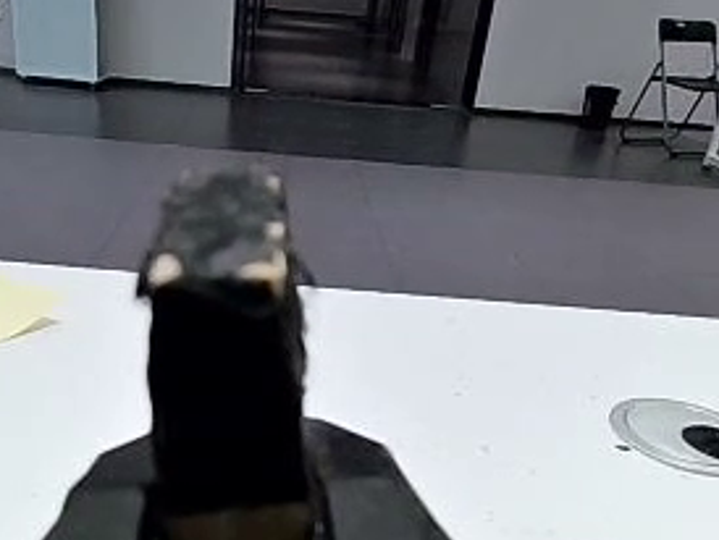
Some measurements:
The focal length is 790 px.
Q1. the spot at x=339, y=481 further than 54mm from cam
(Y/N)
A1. Y

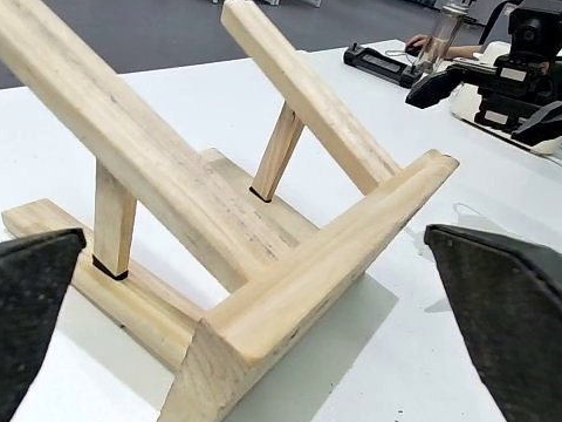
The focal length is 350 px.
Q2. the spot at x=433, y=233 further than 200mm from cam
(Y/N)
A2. N

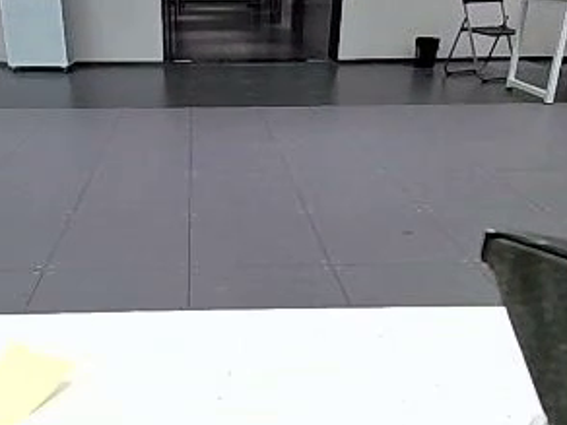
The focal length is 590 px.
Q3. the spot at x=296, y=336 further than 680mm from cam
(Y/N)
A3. N

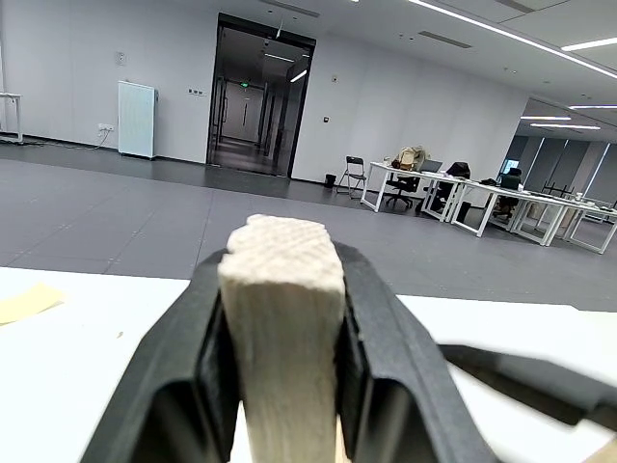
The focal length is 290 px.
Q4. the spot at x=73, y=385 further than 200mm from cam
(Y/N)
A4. Y

